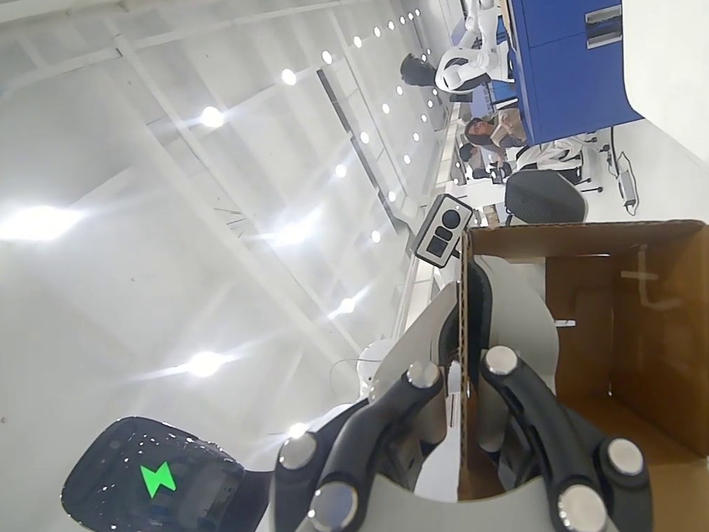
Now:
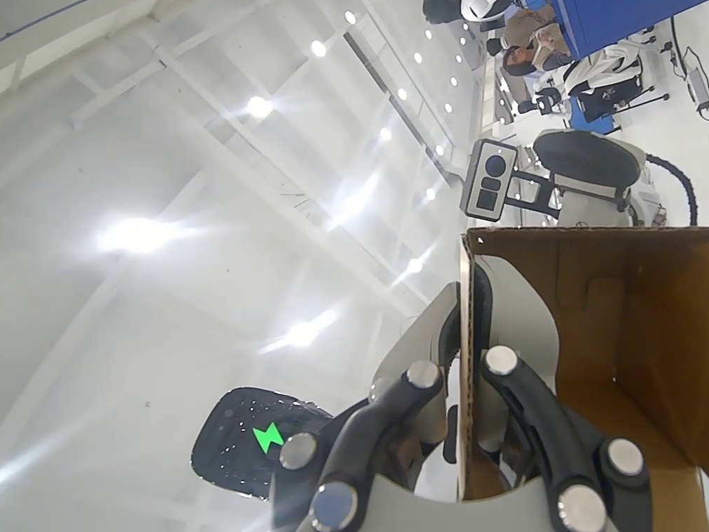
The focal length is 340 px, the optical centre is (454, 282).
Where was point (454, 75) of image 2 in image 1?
[417, 131]
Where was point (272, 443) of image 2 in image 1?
[161, 486]
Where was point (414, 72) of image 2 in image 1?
[380, 120]
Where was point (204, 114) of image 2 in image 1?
[151, 111]
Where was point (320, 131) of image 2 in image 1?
[273, 155]
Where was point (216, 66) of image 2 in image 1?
[177, 68]
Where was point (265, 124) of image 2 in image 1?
[215, 135]
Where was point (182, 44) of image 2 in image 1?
[145, 38]
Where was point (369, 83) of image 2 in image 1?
[334, 120]
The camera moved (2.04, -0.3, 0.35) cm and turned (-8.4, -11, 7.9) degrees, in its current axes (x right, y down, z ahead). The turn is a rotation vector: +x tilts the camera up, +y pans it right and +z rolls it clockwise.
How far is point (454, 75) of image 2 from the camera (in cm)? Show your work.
In image 1: (417, 131)
Lens distortion: small
With the camera's turn undone = (417, 131) rotated by (8.4, 11, -7.9) degrees = (457, 71)
Shift in y = 71 - 75 = -4 px, too small to triangulate
Depth: about 677.1 cm
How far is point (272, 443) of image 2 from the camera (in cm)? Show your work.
In image 1: (161, 486)
Lens distortion: too large to triangulate
Depth: about 51.8 cm
